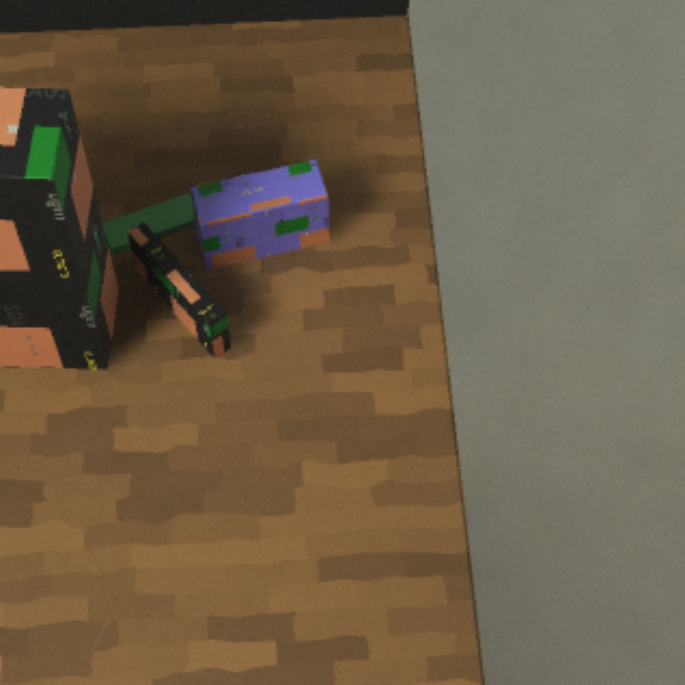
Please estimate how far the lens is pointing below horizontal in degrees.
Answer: 60
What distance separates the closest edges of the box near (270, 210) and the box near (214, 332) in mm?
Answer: 22
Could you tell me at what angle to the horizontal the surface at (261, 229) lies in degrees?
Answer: 90
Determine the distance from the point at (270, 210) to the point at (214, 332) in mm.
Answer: 81
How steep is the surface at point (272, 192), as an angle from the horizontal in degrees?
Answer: 0
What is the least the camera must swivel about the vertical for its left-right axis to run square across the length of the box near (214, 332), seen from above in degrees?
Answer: 39
